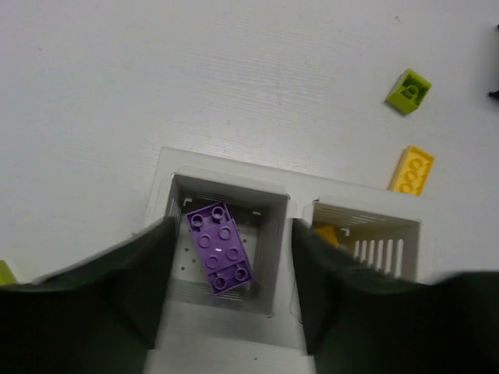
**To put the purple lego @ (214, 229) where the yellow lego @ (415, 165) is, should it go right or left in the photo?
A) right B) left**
A)

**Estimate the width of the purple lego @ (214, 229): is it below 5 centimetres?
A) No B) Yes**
B)

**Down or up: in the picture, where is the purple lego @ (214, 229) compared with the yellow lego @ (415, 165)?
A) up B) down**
B)

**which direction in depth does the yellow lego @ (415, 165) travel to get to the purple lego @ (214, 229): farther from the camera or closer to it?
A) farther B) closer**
B)

